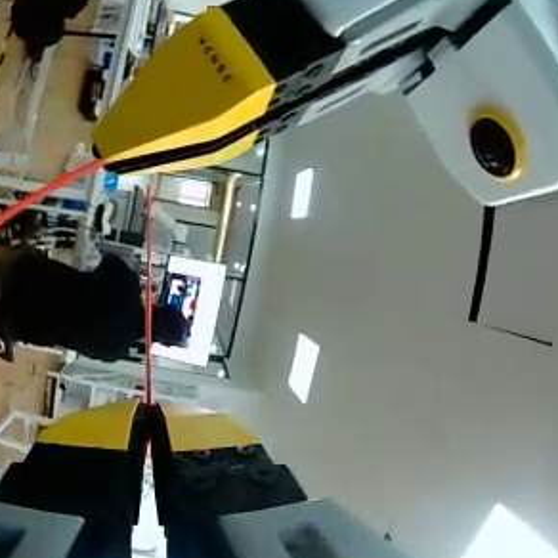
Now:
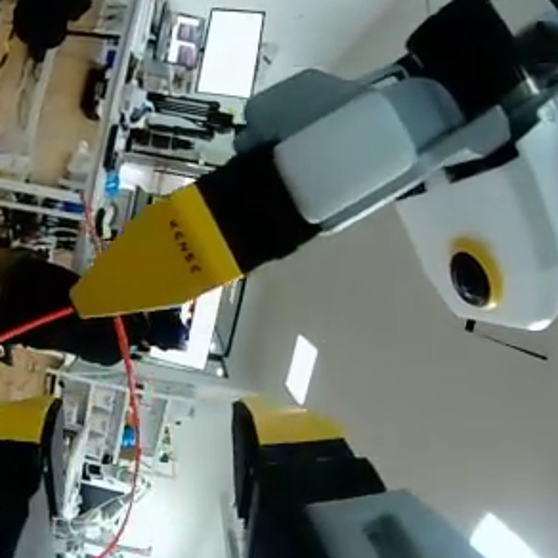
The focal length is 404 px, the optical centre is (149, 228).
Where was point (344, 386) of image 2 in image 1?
[347, 382]
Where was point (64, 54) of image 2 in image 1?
[61, 54]
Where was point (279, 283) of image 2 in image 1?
[279, 282]
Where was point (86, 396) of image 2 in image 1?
[88, 398]
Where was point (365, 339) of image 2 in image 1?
[367, 333]
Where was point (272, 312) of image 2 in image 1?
[272, 312]
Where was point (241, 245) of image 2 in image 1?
[269, 56]
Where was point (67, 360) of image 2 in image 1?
[68, 359]
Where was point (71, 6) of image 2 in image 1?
[68, 3]
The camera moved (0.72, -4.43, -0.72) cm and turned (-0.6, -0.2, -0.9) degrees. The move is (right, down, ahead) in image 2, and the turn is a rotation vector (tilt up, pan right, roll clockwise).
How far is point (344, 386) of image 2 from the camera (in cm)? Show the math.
In image 1: (347, 382)
Lens distortion: too large to triangulate
Estimated depth: about 263.4 cm
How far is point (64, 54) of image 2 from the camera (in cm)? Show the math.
In image 1: (61, 54)
Lens distortion: too large to triangulate
Estimated depth: about 306.0 cm
